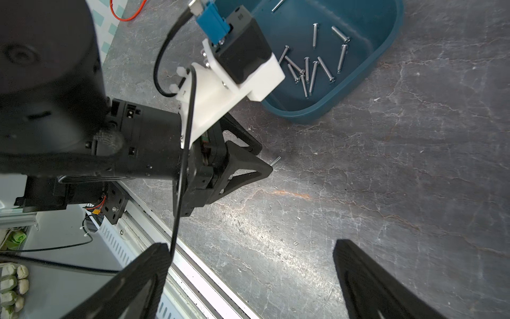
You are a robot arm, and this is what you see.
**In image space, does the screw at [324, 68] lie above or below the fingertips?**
above

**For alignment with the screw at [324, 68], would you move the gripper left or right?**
right

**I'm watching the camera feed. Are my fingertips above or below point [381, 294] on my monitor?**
above

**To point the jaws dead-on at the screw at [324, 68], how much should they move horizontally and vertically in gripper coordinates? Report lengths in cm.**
right by 10.1 / up by 7.7

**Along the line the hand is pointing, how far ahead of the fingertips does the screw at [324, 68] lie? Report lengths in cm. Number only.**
21.4

